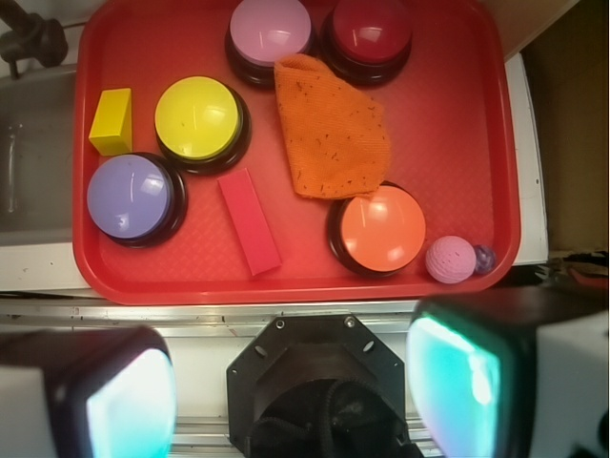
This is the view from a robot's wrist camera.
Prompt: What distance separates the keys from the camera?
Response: keys not found

Prompt: Do you have the dark-red button in sight?
Response: yes

Prompt: Is a pink button in the frame?
Response: yes

Prompt: At which pixel can you see an orange cloth, and how far away, in m?
Response: x=333, y=123, 0.266 m

